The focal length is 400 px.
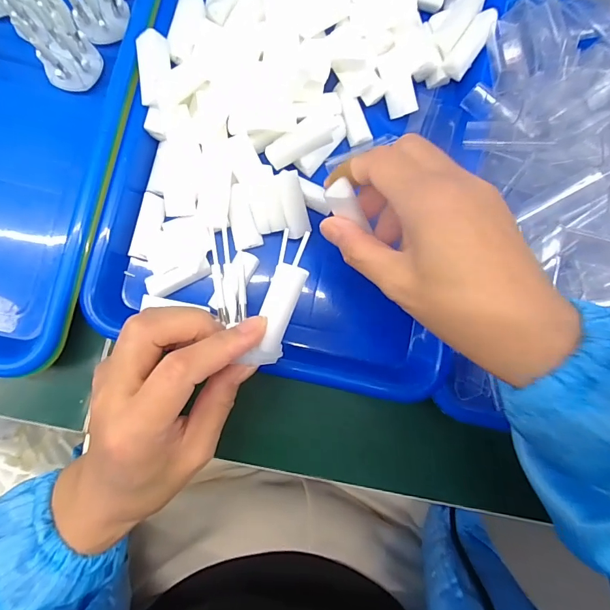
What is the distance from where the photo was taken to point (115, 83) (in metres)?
0.242

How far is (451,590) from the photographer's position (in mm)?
282

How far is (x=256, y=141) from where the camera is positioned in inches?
10.62

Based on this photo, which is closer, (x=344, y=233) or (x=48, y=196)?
(x=344, y=233)

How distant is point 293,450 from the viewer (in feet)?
1.035

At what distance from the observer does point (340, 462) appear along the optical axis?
1.067ft

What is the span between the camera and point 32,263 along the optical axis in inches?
10.10

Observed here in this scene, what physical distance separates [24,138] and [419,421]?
0.362 metres

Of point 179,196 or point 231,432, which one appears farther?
point 231,432

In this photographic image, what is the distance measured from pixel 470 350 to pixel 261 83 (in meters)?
0.214

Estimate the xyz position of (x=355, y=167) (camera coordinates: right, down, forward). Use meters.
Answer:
(0.027, -0.078, 0.217)

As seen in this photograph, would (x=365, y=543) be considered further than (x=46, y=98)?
Yes

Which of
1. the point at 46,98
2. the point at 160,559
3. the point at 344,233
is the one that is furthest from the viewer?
the point at 160,559

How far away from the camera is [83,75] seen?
0.251 metres

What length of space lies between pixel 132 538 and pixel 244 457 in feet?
0.508

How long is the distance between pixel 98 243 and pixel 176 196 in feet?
0.198

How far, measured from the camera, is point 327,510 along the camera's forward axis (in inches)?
14.60

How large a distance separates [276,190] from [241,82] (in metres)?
0.078

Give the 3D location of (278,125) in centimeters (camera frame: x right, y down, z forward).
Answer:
(-1.9, -12.7, 26.5)

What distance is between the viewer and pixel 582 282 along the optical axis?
11.19 inches

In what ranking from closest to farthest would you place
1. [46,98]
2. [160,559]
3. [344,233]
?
[344,233] < [46,98] < [160,559]

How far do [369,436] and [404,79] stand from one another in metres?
0.273

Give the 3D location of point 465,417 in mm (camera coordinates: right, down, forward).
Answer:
(103, 70, 281)
